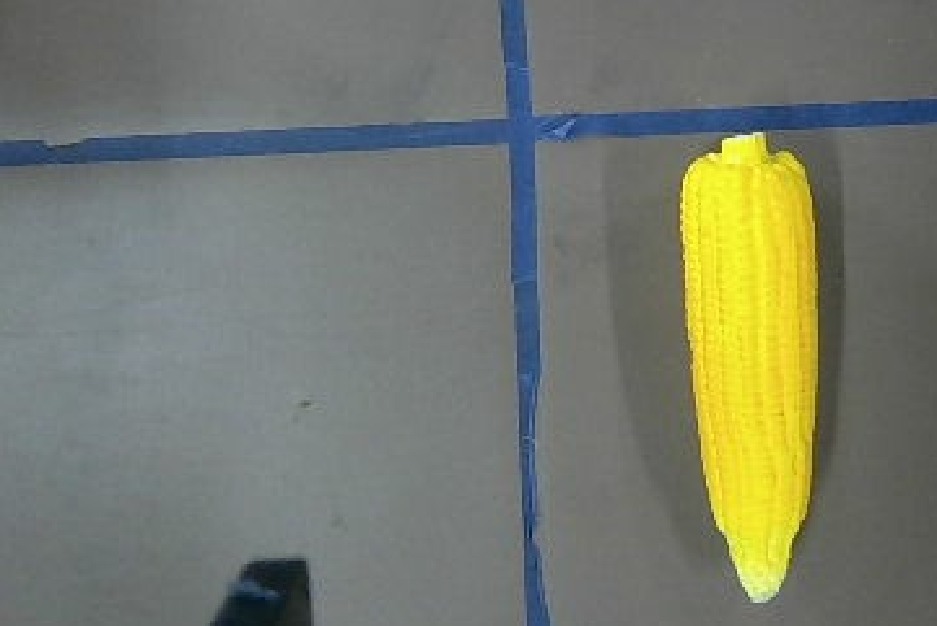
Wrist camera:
Taken left-right from the claw, the corn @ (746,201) is located 2 inches to the right.
Projected onto the approach axis, the distance from the fingertips to the corn comes to 11 inches.
